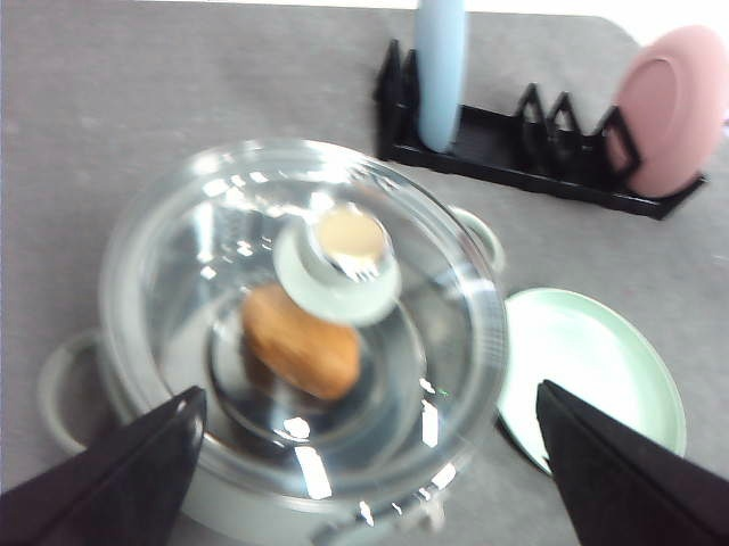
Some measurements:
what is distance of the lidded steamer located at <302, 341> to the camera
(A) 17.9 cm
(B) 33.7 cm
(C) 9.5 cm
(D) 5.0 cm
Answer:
B
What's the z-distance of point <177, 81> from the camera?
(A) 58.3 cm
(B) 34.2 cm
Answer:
A
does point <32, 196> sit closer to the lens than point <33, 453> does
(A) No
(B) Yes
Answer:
A
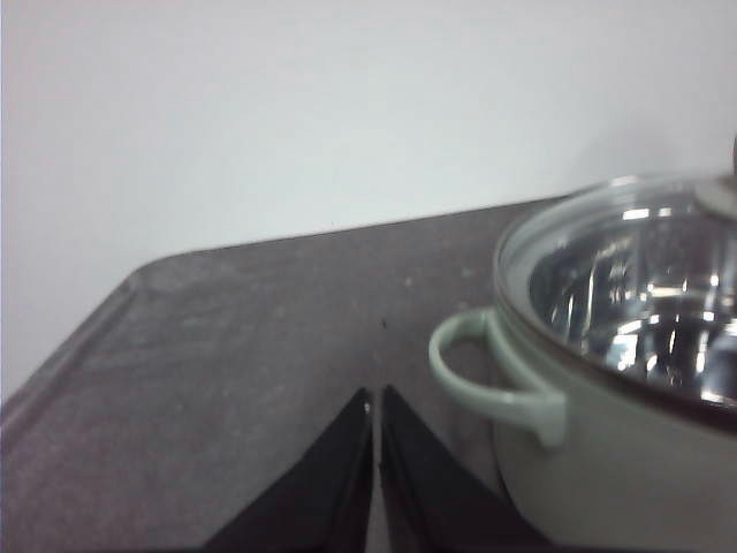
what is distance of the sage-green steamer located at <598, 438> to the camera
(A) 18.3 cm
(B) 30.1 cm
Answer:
A
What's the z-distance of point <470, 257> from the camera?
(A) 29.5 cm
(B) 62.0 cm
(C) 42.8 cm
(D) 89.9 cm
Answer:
B
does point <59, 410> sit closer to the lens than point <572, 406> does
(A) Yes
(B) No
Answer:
B
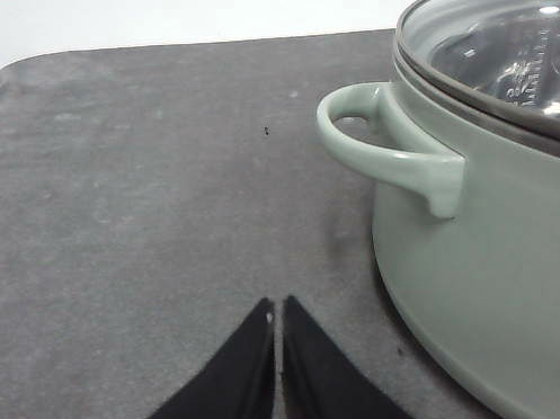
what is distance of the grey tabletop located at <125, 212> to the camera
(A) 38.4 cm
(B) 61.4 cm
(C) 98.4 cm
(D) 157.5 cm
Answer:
A
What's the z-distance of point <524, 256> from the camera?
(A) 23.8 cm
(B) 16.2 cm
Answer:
B
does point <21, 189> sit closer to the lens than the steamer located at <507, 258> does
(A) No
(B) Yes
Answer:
A
